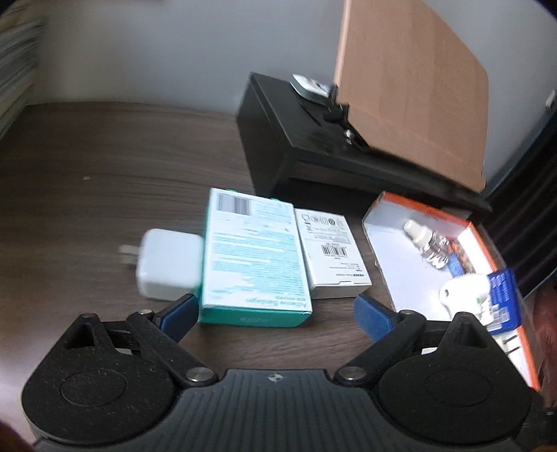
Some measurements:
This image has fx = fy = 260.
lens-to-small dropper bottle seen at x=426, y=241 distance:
11.1 inches
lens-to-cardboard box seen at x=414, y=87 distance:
9.8 inches
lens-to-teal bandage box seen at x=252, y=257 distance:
6.6 inches
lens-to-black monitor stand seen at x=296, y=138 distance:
7.8 inches
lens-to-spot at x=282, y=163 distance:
7.9 inches
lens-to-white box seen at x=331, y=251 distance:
8.0 inches
